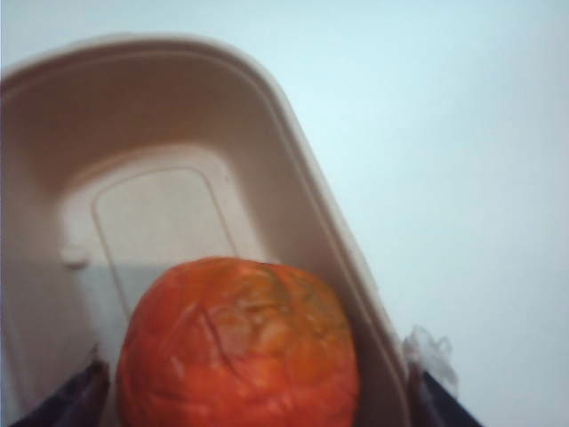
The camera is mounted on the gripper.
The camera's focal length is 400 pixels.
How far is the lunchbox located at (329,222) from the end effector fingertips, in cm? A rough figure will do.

My estimate: 6cm.

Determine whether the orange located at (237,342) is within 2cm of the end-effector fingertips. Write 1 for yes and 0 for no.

1

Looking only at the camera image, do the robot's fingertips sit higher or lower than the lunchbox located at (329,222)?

In the camera image, the robot's fingertips appear lower than the lunchbox located at (329,222).

